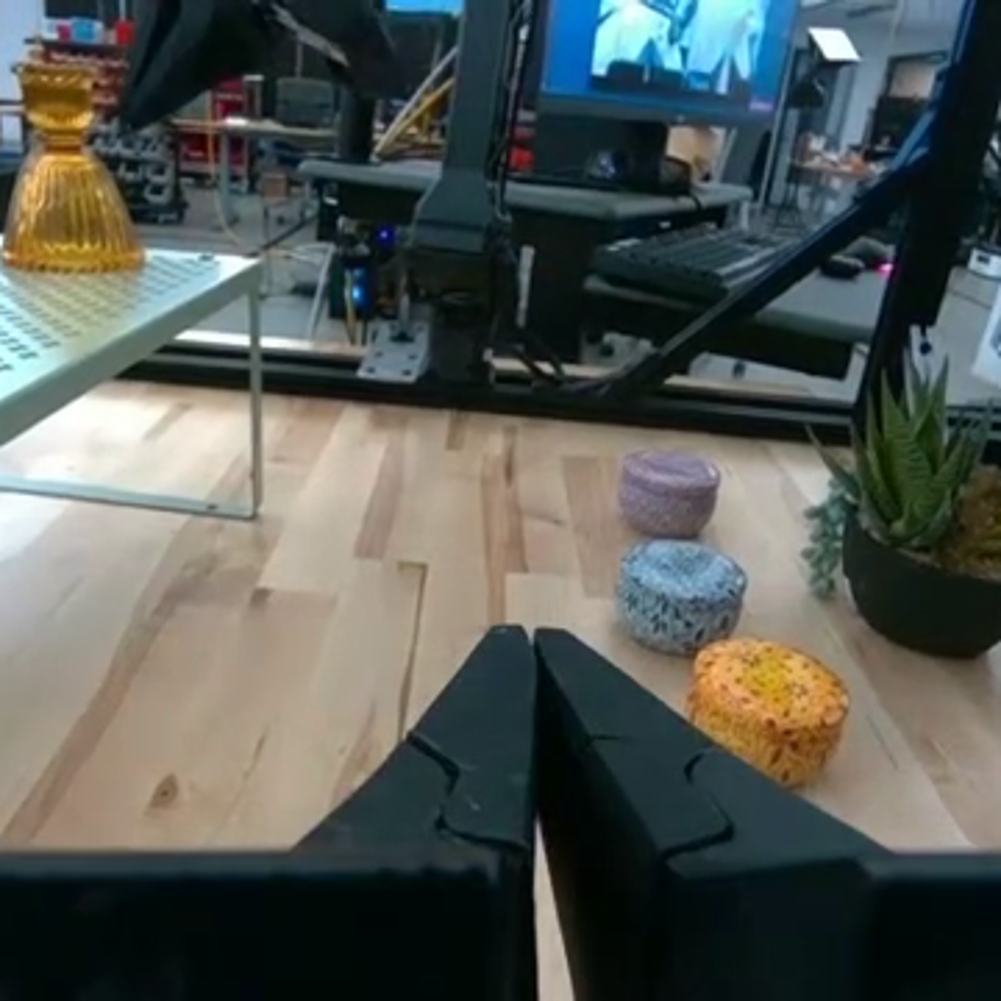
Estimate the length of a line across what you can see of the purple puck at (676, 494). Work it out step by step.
Actual size: about 5.9 cm
Opposite edges: (621, 494), (715, 494)
Size in pixels = 715 - 621 = 94 px
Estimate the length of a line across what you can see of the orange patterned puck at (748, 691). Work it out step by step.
Actual size: about 6.2 cm
Opposite edges: (697, 661), (835, 744)
Size in pixels = sqrt((835 - 697)^2 + (744 - 661)^2) = 161 px
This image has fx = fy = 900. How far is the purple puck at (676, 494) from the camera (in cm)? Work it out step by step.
Distance = focal length * actual size / size in pixels = 900 * 5.9 / 94 = 56.5 cm
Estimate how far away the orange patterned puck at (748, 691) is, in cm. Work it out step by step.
Distance = focal length * actual size / size in pixels = 900 * 6.2 / 161 = 34.7 cm
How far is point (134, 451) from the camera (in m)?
0.63
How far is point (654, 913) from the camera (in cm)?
6.1
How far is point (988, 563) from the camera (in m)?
0.45
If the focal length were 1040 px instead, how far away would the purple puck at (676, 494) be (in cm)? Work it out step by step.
Distance = focal length * actual size / size in pixels = 1040 * 5.9 / 94 = 65.3 cm
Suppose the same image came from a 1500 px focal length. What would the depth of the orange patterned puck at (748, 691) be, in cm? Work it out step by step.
Distance = focal length * actual size / size in pixels = 1500 * 6.2 / 161 = 57.8 cm
